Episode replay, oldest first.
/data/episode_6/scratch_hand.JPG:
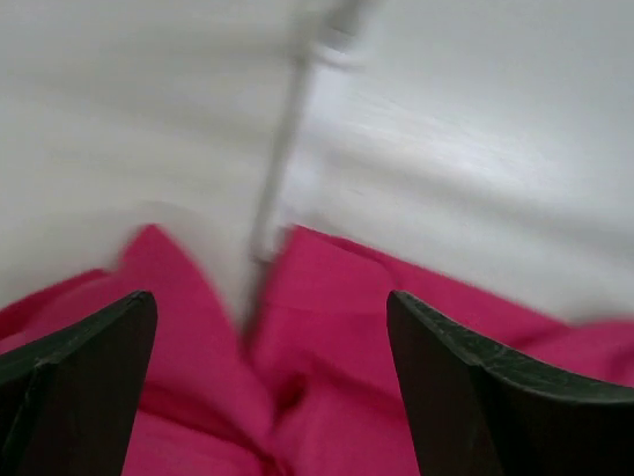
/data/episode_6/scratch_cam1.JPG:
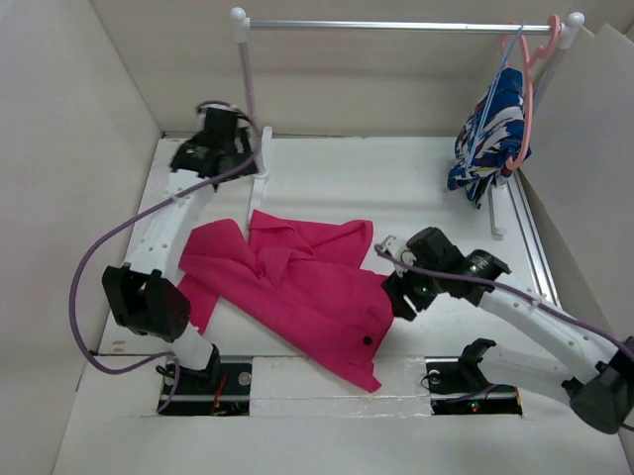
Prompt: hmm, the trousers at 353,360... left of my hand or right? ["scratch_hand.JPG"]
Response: right

